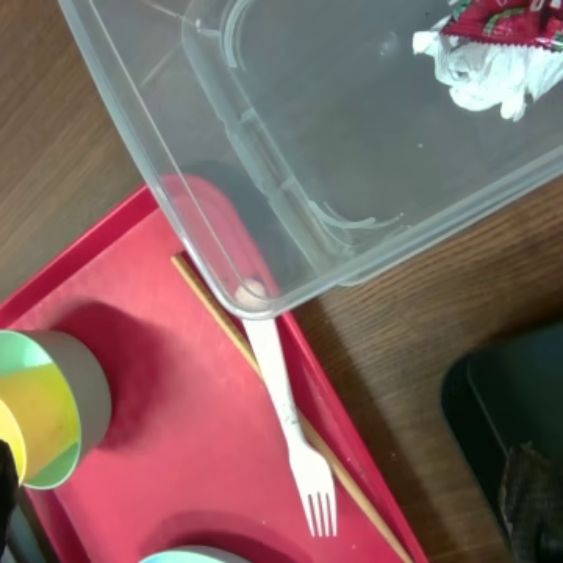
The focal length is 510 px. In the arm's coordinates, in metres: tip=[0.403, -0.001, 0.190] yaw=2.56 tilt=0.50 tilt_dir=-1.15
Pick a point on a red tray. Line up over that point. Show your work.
Red tray: pixel (185, 482)
Going straight down, the gripper lands at: (415, 292)
Offset right in the image ≈ -0.152 m
Offset up in the image ≈ -0.154 m
Image right, in the arm's axes = (cos(yaw), sin(yaw)) = (cos(2.56), sin(2.56)) = (-0.836, 0.549)
Image up, in the arm's axes = (-sin(yaw), cos(yaw)) = (-0.549, -0.836)
Move = offset right × image right + offset up × image up = -0.152 × (-0.836, 0.549) + (-0.154) × (-0.549, -0.836) = (0.212, 0.045) m
Goal = tip + move = (0.403, -0.001) + (0.212, 0.045) = (0.615, 0.044) m
Distance to move = √(0.212² + 0.045²) = 0.217 m
Lined up before the move (within 0.02 m)? 0.217 ≥ 0.02, so no
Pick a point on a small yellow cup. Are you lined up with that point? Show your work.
Small yellow cup: pixel (14, 407)
Going straight down, the gripper lands at: (415, 292)
Offset right in the image ≈ -0.216 m
Offset up in the image ≈ -0.076 m
Image right, in the arm's axes = (cos(yaw), sin(yaw)) = (cos(2.56), sin(2.56)) = (-0.836, 0.549)
Image up, in the arm's axes = (-sin(yaw), cos(yaw)) = (-0.549, -0.836)
Move = offset right × image right + offset up × image up = -0.216 × (-0.836, 0.549) + (-0.076) × (-0.549, -0.836) = (0.222, -0.055) m
Goal = tip + move = (0.403, -0.001) + (0.222, -0.055) = (0.625, -0.056) m
Distance to move = √(0.222² + (-0.055)²) = 0.229 m
Lined up (within 0.02 m)? 0.229 ≥ 0.02, so no
